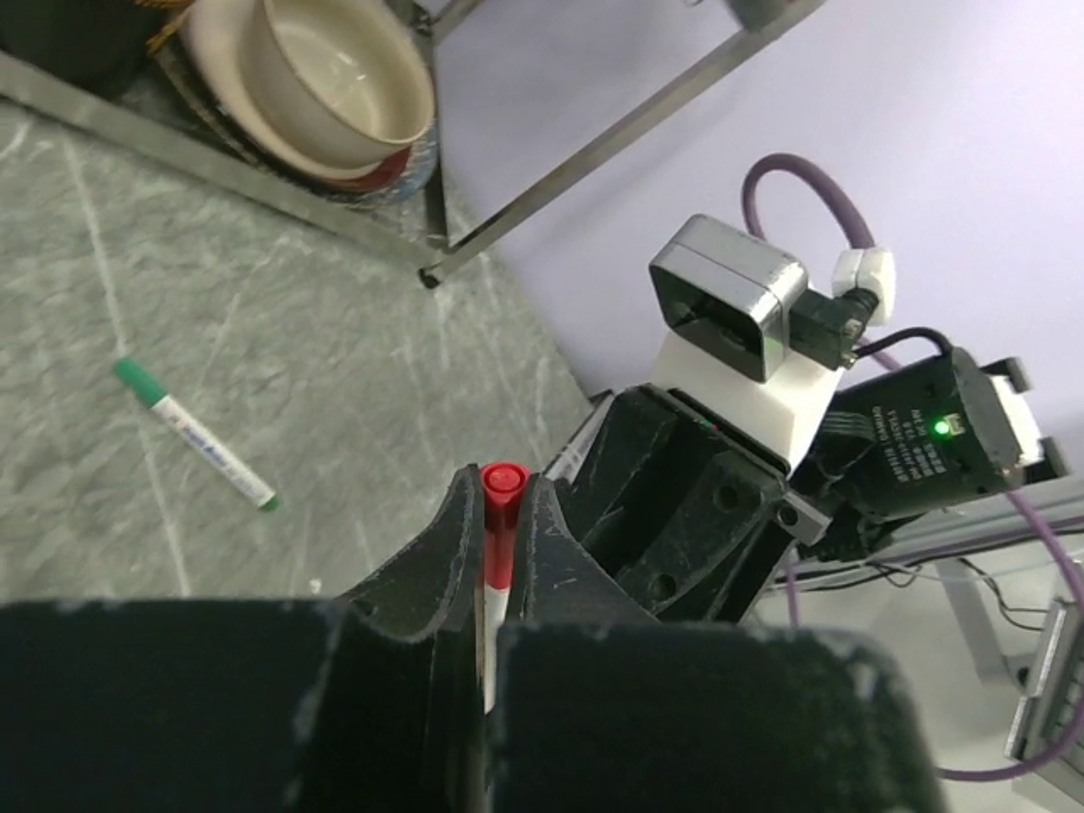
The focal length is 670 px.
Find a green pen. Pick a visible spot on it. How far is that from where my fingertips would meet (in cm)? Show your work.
Where the fingertips would meet: pixel (513, 489), depth ≈ 14.9 cm
Green pen: pixel (195, 432), depth ≈ 39.3 cm
Ahead = object depth - fingertip depth = 39.3 - 14.9 = 24.4 cm
Right of the fingertips ≈ -19.9 cm
Down from the fingertips ≈ -0.5 cm
Distance = √(ahead² + right² + down²) = √(24.4² + (-19.9)² + (-0.5)²) = 31.5 cm
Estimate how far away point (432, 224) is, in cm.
61.7
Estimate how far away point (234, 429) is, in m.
0.423
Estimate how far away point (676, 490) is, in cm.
22.2
